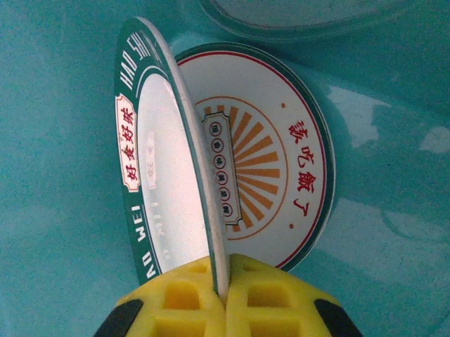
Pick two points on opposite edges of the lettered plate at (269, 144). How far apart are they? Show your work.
True span ≈ 15.4 cm
Opposite edges: (239, 44), (297, 262)
Apparent span = √((297 − 239)² + (262 − 44)²) = 226 px
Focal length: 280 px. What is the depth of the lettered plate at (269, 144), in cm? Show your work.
Distance = focal length × true span ÷ apparent span = 280 × 15.4 ÷ 226 = 19.1 cm
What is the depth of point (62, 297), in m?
0.179
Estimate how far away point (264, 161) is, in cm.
19.2
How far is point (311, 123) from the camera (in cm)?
16.9
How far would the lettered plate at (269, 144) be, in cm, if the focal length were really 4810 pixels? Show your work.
Distance = focal length × true span ÷ apparent span = 4810 × 15.4 ÷ 226 = 327.8 cm
